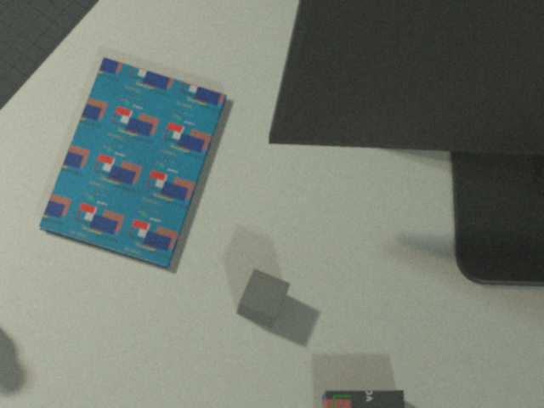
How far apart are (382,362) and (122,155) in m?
0.312

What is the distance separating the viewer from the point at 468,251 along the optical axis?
1.235 metres

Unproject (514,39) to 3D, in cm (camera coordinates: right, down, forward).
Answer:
(17.5, -11.8, 93.5)

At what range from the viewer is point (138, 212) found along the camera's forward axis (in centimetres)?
121.7

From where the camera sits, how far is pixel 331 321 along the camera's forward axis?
3.967 feet

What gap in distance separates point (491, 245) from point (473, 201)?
46mm

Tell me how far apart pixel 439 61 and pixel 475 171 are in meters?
0.312

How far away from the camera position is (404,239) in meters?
1.244

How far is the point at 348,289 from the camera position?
1.221m

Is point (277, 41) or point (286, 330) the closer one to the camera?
point (286, 330)

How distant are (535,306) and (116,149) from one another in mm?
425

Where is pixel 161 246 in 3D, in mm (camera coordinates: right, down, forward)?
(-103, 40, 1207)

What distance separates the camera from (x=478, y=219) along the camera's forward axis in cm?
124.7

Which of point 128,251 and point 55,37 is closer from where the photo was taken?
point 128,251

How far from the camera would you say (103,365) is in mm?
1175

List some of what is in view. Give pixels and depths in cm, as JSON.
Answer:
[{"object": "block", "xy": [263, 298], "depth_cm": 117.3}]

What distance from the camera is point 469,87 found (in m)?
1.011
